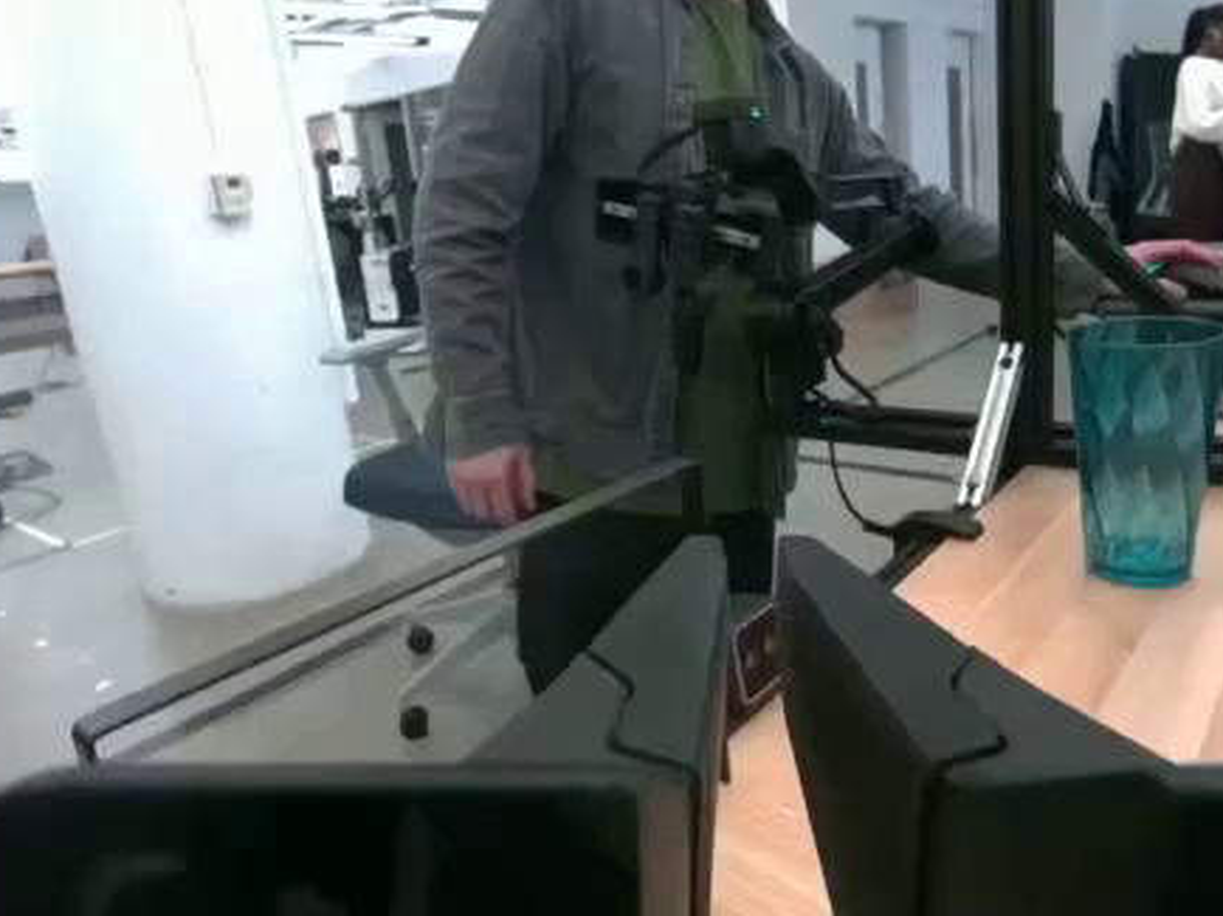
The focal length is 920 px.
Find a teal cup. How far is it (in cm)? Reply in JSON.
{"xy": [1148, 362], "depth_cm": 53.3}
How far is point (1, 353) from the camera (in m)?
4.325
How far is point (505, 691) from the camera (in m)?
2.150
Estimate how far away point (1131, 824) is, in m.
0.040
